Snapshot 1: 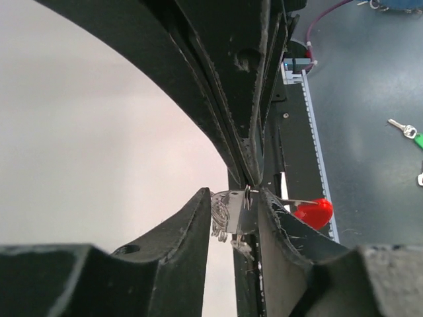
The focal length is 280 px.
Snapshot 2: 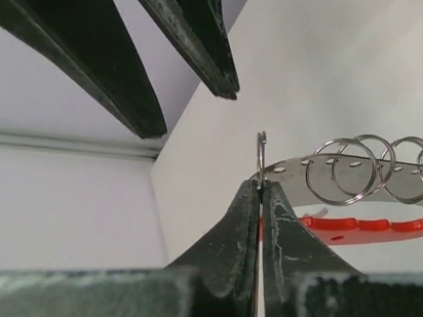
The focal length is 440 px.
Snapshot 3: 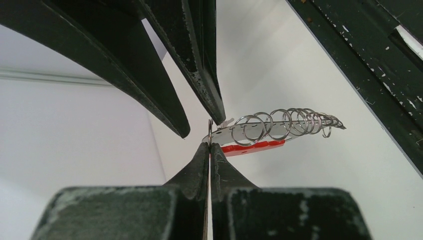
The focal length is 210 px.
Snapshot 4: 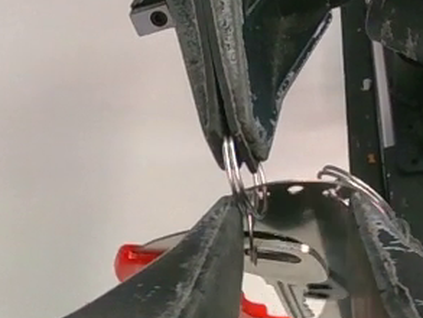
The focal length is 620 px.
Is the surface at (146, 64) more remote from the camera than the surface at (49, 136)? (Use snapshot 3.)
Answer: No.
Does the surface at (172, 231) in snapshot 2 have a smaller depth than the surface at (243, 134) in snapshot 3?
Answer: No.
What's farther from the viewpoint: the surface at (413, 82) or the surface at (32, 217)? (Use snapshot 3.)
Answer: The surface at (32, 217).
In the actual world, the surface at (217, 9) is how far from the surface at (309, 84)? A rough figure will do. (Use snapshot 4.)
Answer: About 0.51 meters.
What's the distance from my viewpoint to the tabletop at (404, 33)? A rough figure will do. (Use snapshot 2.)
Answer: About 0.46 meters.
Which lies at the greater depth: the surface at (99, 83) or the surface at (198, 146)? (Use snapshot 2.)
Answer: The surface at (198, 146).
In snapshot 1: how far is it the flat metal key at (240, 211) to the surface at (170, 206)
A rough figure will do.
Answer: About 0.31 meters.
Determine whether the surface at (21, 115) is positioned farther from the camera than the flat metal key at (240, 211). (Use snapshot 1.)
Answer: Yes.
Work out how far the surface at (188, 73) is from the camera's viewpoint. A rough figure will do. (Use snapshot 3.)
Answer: About 0.10 meters.
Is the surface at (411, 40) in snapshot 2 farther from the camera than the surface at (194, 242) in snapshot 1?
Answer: Yes.
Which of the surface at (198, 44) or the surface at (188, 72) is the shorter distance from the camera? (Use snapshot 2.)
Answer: The surface at (198, 44).
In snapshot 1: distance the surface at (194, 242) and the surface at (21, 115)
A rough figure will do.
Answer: About 0.54 meters.
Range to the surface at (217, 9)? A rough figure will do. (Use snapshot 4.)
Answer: About 0.15 meters.
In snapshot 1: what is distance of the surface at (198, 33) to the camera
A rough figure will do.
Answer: About 0.07 meters.
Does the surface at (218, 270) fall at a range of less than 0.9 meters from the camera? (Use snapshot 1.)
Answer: Yes.
